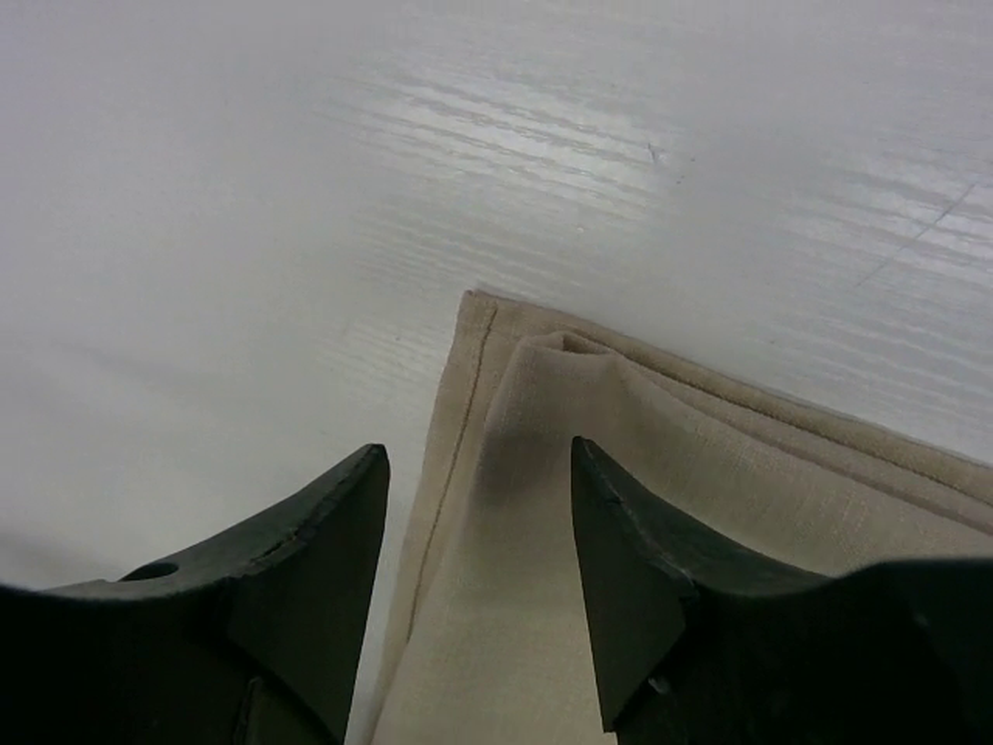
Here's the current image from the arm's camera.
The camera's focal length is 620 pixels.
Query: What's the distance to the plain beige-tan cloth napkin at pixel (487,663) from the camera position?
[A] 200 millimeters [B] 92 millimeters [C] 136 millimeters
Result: [A] 200 millimeters
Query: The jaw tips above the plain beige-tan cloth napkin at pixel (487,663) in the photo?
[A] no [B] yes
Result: [B] yes
